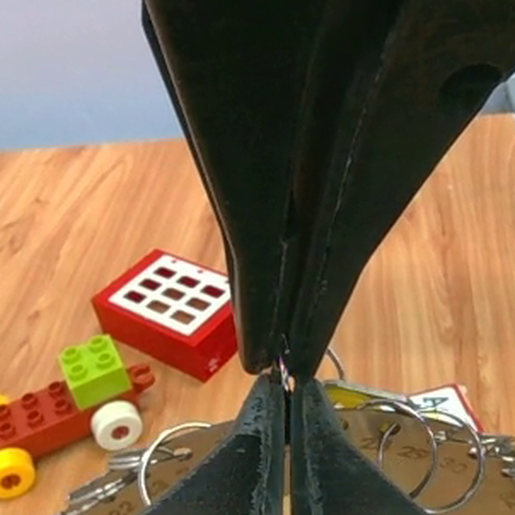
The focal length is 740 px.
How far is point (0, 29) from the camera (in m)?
0.742
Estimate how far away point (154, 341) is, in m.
0.467
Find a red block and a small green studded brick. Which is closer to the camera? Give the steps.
Red block: at (161, 307), depth ~ 47.0 cm
Small green studded brick: at (96, 376), depth ~ 41.1 cm
Comparison: 41.1 < 47.0
Closer: small green studded brick
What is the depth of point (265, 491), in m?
0.089
